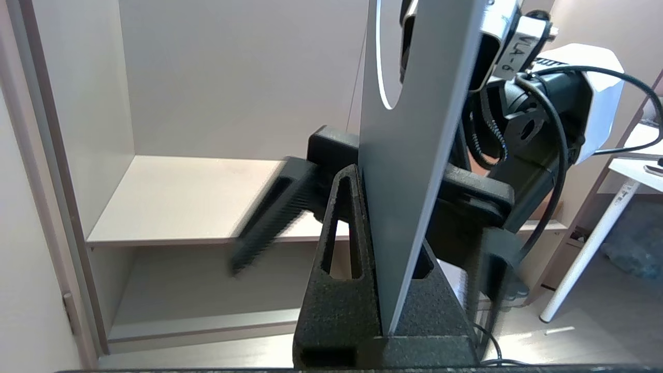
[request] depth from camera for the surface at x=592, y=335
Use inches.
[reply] ~50.4 in
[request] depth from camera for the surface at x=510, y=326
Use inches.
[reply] ~48.2 in
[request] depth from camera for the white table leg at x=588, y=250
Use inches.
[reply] ~46.4 in
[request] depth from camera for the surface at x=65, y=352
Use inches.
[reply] ~28.1 in
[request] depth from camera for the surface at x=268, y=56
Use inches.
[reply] ~42.4 in
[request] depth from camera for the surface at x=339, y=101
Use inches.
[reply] ~47.4 in
